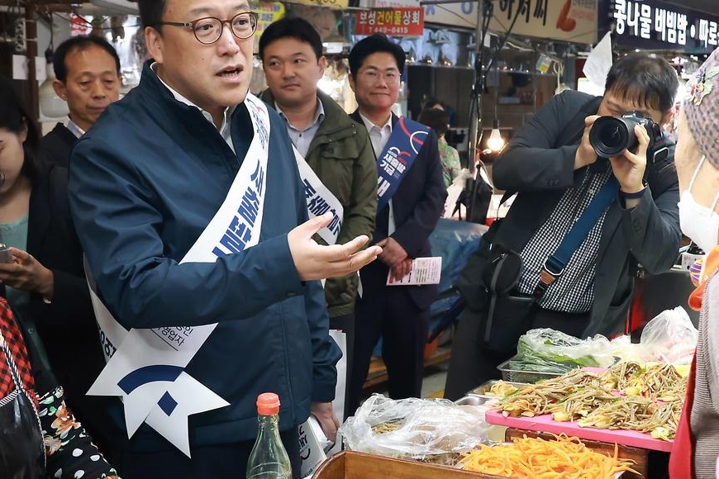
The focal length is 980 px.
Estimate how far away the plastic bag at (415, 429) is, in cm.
210.7
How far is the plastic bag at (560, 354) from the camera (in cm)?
265.8
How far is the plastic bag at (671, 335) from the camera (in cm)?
271.5
